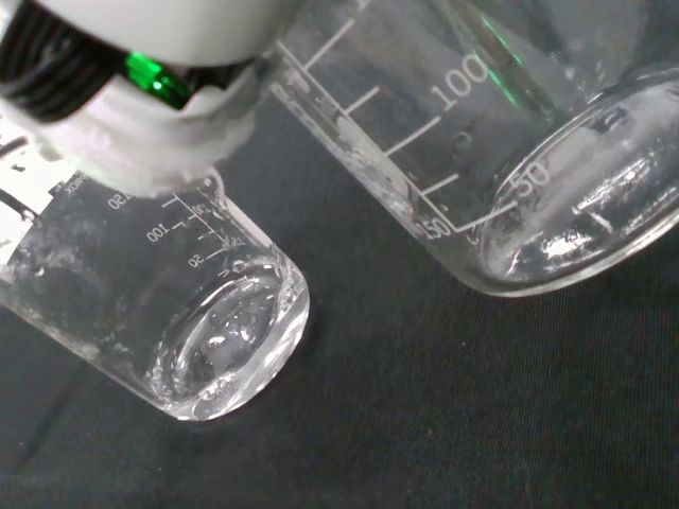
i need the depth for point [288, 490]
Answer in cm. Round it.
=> Point [288, 490] sits about 16 centimeters away.
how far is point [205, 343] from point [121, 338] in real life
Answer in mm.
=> Around 23 millimeters, point to point.
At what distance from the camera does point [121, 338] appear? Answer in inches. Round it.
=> It's about 7 inches away.
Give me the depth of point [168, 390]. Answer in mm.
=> 190 millimeters.
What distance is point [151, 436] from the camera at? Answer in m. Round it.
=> 0.21 meters.
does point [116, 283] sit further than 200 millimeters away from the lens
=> no
